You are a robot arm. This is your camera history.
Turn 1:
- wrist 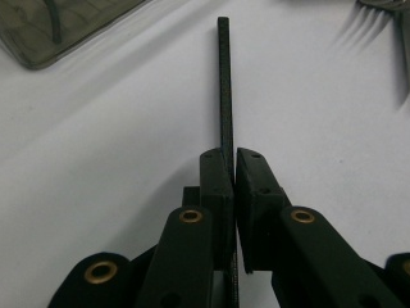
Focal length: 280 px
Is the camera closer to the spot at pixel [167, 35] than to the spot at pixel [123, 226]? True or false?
False

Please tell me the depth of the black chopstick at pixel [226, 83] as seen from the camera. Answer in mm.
138

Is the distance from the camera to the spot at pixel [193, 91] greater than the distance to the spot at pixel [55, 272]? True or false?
True

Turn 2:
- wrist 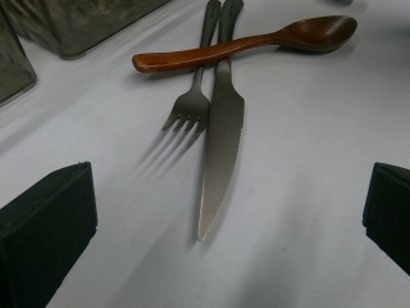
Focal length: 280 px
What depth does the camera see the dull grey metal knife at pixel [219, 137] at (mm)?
157

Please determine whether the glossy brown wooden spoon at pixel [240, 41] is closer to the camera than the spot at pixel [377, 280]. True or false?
False

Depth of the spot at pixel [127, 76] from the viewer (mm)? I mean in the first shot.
139

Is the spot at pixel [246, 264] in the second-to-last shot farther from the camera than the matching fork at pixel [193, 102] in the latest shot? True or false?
False

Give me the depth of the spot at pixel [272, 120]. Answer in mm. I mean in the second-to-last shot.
134

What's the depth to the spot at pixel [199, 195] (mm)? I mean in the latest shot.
141

